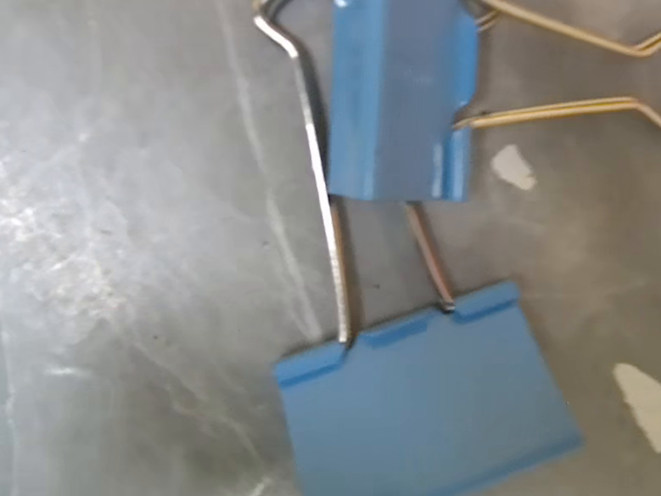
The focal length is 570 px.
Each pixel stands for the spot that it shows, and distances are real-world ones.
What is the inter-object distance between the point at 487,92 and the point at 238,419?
0.261 feet

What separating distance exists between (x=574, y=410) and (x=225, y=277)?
0.081 m

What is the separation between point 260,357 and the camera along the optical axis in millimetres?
117

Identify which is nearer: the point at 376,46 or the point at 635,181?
the point at 376,46

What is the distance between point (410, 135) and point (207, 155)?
40mm

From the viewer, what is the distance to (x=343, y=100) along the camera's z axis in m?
0.098

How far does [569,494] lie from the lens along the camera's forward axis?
0.128 m

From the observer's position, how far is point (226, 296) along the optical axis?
0.377ft

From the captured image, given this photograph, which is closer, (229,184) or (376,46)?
(376,46)

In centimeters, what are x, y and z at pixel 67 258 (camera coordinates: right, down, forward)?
(-4.8, 0.2, 11.2)

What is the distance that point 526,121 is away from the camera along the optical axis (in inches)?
4.50

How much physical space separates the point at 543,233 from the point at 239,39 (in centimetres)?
7.1

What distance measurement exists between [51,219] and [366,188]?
6.0 cm

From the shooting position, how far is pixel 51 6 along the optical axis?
0.105 metres

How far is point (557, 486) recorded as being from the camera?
0.127 meters

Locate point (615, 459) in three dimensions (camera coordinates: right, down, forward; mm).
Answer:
(66, 45, 128)

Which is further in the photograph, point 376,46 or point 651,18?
point 651,18

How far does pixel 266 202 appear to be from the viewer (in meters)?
0.113

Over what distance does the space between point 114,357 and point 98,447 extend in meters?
0.017

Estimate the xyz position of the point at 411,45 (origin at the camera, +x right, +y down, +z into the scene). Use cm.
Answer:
(1.4, -3.1, 9.2)

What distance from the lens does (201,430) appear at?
0.119 m
